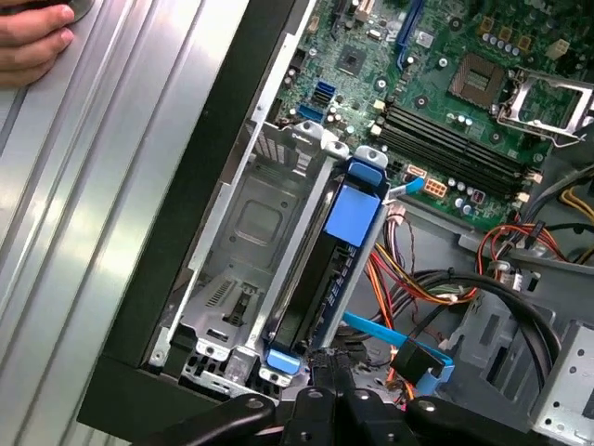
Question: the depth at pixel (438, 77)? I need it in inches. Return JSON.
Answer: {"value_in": 12.9}

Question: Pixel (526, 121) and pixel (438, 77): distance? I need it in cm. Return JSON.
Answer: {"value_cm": 9.0}

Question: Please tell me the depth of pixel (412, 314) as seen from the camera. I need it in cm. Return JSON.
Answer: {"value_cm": 34.5}

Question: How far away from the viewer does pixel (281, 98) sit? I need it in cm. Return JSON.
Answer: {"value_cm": 31.9}

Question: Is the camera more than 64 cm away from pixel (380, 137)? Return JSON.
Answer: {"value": false}

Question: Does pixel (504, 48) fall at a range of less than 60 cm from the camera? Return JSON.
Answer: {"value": true}

